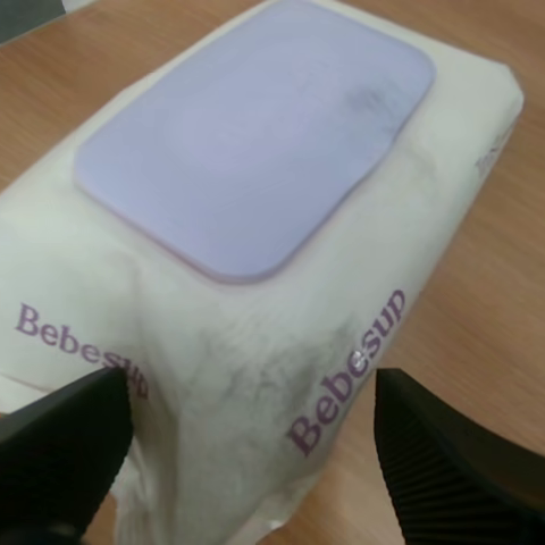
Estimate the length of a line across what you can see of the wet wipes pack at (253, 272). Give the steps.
Real size ≈ 10.6 cm
Edges: (45, 155), (387, 347)
Size in pixels = sqrt((387 - 45)^2 + (347 - 155)^2) = 392 px
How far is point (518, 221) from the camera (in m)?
0.217
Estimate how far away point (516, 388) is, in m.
0.176
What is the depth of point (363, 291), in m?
0.112
